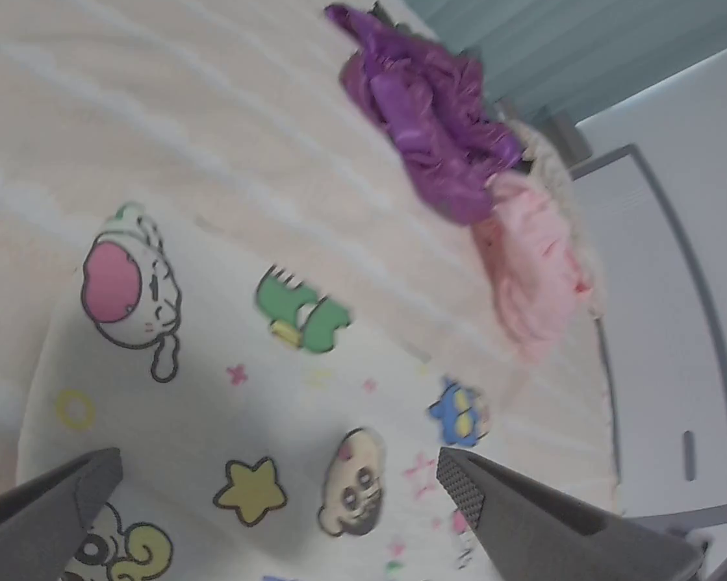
Input: So which is further, the spot at column 350, row 268 or the spot at column 372, row 221?
(a) the spot at column 372, row 221
(b) the spot at column 350, row 268
Output: (a) the spot at column 372, row 221
Input: Please report the distance between the lens and the spot at column 367, row 235.
(a) 120 mm
(b) 57 mm
(c) 251 mm
Output: (c) 251 mm
Input: what is distance of the spot at column 423, row 182 to the camera
(a) 505 mm
(b) 338 mm
Output: (b) 338 mm
Input: Between the spot at column 546, row 449 and the spot at column 350, row 268, what's the distance?
(a) 220 mm
(b) 404 mm
Output: (b) 404 mm
